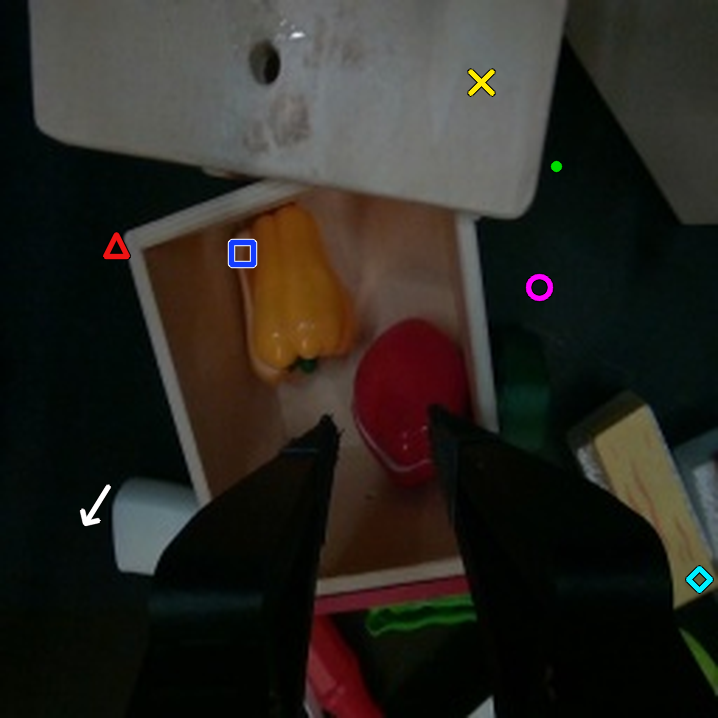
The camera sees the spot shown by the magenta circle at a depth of 21.7 cm.
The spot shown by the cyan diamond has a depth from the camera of 20.0 cm.
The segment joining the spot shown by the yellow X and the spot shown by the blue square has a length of 13.0 cm.
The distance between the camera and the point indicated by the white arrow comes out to 28.0 cm.
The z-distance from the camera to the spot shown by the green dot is 20.7 cm.
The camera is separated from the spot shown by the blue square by 21.1 cm.
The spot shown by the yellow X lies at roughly 11.9 cm from the camera.
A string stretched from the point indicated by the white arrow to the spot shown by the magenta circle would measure 29.2 cm.
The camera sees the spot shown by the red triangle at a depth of 24.9 cm.
